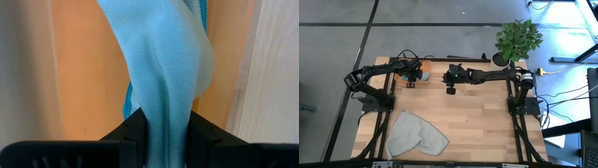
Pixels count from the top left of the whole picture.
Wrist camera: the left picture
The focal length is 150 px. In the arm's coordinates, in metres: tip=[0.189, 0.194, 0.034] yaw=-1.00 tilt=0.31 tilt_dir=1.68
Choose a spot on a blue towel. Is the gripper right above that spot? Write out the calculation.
Blue towel: pixel (163, 61)
Going straight down, the gripper lands at: (164, 112)
Error right in the image ≈ 0.003 m
Error up in the image ≈ 0.037 m
Image right, in the arm's axes = (cos(yaw), sin(yaw)) = (cos(-1.00), sin(-1.00)) = (0.540, -0.841)
Image up, in the arm's axes = (-sin(yaw), cos(yaw)) = (0.841, 0.540)
Move = error right · image right + error up · image up = 0.003 · (0.540, -0.841) + 0.037 · (0.841, 0.540) = (0.033, 0.017) m
New position = tip + move = (0.189, 0.194) + (0.033, 0.017) = (0.222, 0.211) m
Length of the move = √(0.033² + 0.017²) = 0.037 m
Lined up (within 0.02 m)? 0.037 ≥ 0.02, so no
